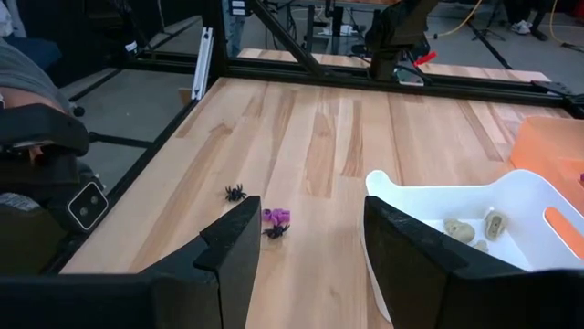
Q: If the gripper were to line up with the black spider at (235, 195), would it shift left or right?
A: left
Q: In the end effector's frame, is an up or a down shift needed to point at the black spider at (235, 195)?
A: down
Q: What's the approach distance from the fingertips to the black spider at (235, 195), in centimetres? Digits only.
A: 25.8
